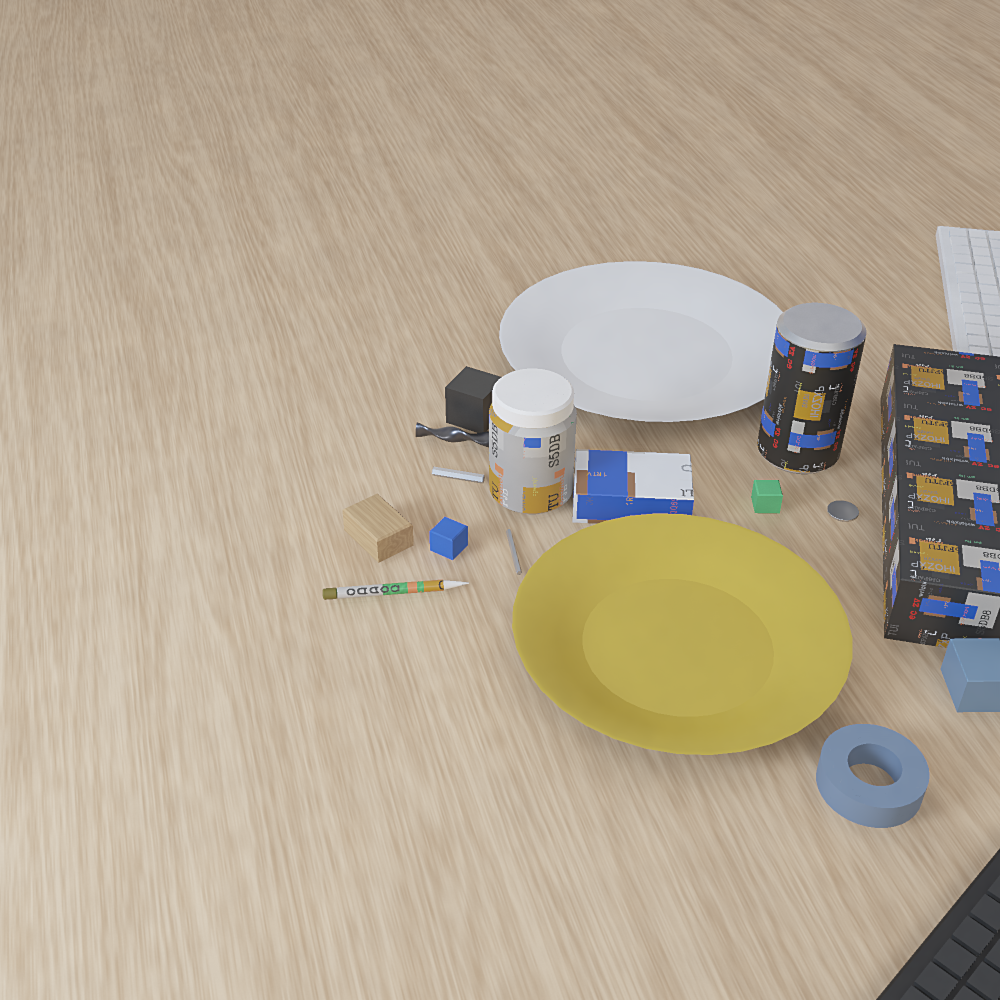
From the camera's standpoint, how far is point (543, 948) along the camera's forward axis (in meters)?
0.685

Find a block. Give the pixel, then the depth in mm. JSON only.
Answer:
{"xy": [448, 538], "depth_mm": 914}

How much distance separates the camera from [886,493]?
96.0 cm

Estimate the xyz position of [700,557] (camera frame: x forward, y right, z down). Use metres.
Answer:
(0.913, 0.144, 0.041)

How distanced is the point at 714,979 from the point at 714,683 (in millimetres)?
208

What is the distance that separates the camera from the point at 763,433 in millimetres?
1007

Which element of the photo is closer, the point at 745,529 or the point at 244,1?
the point at 745,529

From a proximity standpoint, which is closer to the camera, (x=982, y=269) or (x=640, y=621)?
(x=640, y=621)

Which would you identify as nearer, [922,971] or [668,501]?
[922,971]

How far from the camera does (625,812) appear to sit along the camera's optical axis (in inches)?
29.69

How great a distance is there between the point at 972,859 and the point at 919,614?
0.572 ft

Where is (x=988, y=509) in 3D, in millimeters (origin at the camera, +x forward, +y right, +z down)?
(885, 341, 7)

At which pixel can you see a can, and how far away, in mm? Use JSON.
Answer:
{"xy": [810, 387], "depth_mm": 949}

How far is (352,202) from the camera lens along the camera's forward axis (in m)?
1.369

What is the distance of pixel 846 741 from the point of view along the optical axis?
0.772m

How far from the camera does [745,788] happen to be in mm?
768

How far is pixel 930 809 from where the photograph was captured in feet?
2.482

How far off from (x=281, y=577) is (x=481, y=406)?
0.226 metres

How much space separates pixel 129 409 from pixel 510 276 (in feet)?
1.295
